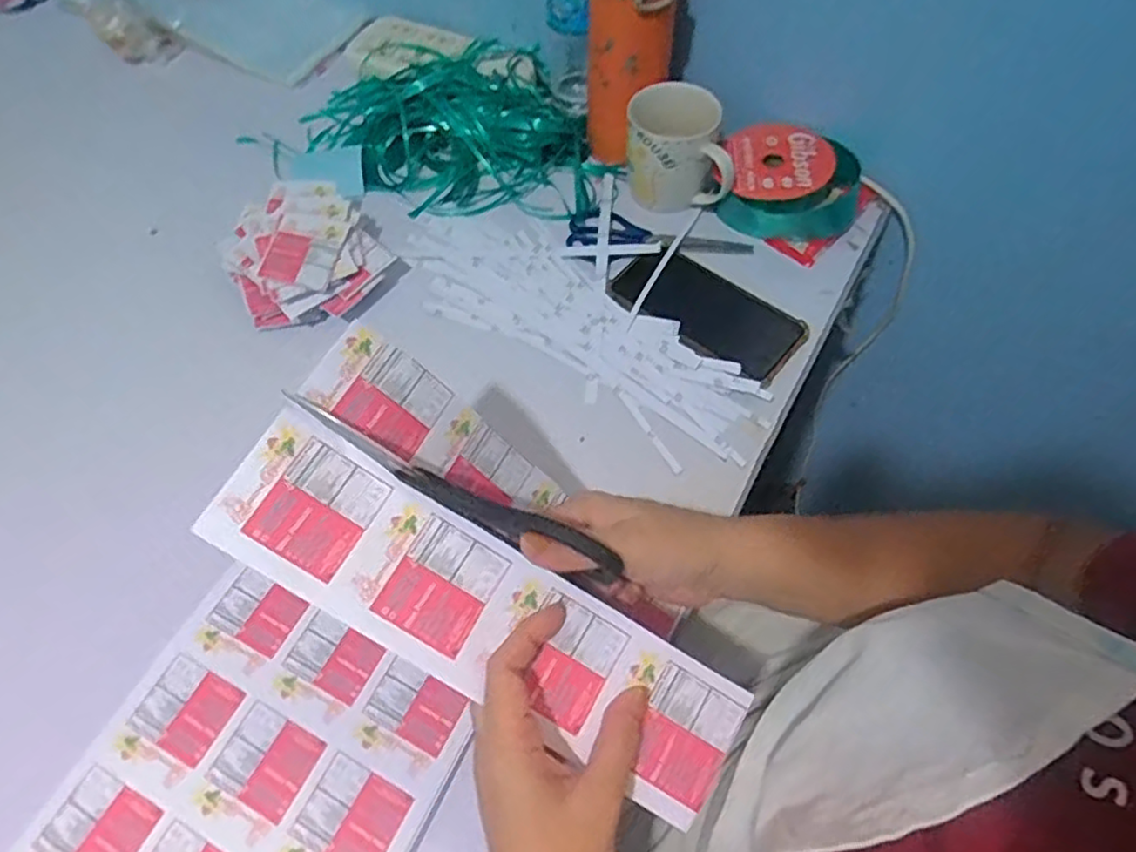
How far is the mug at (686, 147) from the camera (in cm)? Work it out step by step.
Edge pixels: (678, 81), (678, 212)
True span parallel to the image plane ~ 12.3 cm
Span in pixels = 212 - 81 = 131 px
Focal length ~ 670 px
Depth = focal length * true span / span in pixels = 670 * 12.3 / 131 = 62.9 cm
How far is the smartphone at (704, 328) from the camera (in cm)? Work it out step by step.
Edge pixels: (624, 267), (789, 359)
True span parallel to the image plane ~ 16.4 cm
Span in pixels = sqrt((789 - 624)**2 + (359 - 267)**2) = 189 px
Depth = focal length * true span / span in pixels = 670 * 16.4 / 189 = 58.1 cm
